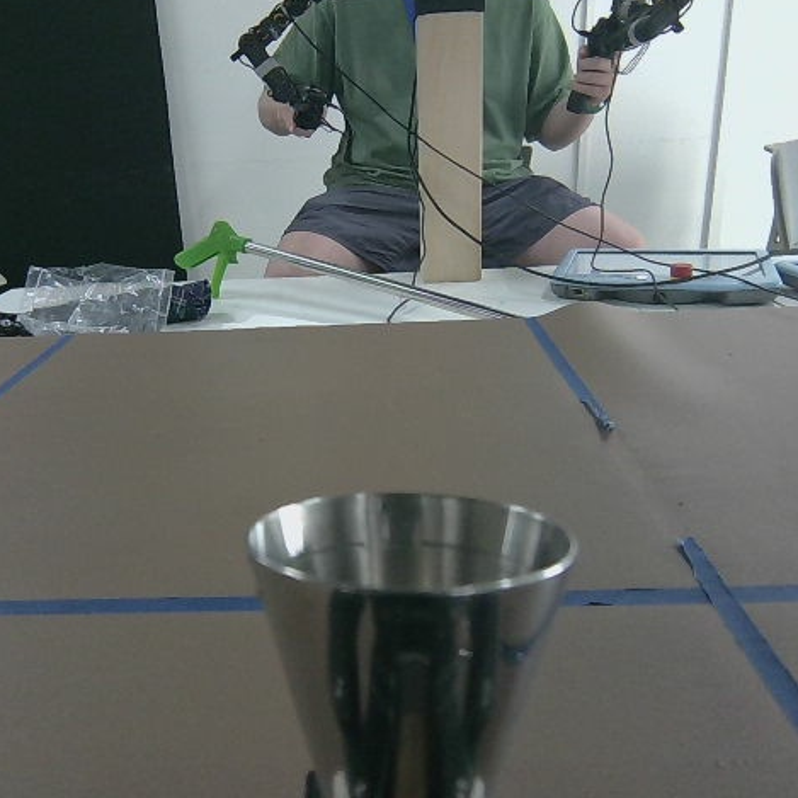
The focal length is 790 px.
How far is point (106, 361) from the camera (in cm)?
62.5
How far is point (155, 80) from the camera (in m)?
2.274
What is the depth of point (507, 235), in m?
1.519
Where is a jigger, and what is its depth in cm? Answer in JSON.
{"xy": [410, 603], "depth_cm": 15.8}
